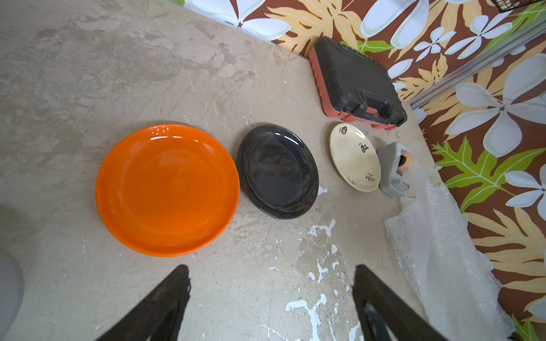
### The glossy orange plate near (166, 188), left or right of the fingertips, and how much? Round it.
13 centimetres left

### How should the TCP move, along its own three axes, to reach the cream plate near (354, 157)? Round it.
19 centimetres right / 9 centimetres down / 34 centimetres forward

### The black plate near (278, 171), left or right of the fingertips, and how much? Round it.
1 centimetre right

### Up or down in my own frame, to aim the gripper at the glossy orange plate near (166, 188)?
down

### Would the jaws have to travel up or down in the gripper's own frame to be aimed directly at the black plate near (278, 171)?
down

